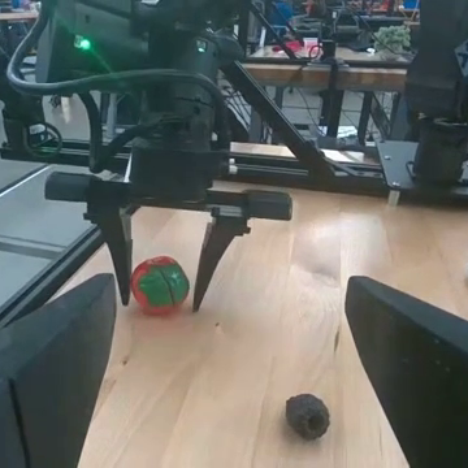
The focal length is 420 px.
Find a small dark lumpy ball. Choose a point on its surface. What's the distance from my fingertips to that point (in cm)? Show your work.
Where the fingertips would meet: pixel (232, 301), depth ≈ 10.9 cm
Small dark lumpy ball: pixel (306, 410), depth ≈ 23.1 cm
Forward = object depth - fingertip depth = 23.1 - 10.9 = 12.2 cm
Right of the fingertips ≈ 5.3 cm
Down from the fingertips ≈ 8.1 cm
Total distance = sqrt(forward^2 + right^2 + down^2) = sqrt(12.2^2 + 5.3^2 + 8.1^2) = 15.6 cm
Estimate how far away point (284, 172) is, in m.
0.560
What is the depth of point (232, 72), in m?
0.523
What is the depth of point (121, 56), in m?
0.278
